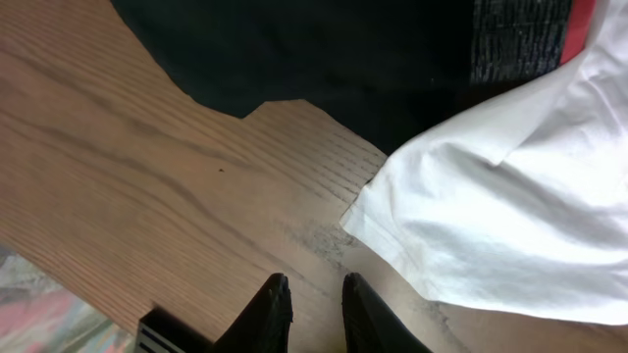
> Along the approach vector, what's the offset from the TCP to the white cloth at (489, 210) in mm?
That'd be 89mm.
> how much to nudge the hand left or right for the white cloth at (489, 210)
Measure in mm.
103mm to the right, more or less.
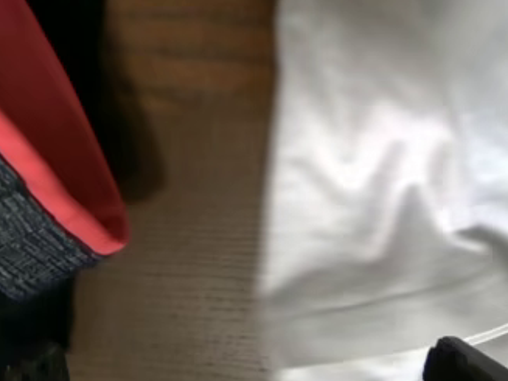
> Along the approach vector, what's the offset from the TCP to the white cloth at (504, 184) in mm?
That'd be 110mm.
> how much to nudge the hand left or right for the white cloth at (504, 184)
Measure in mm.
102mm to the right, more or less.
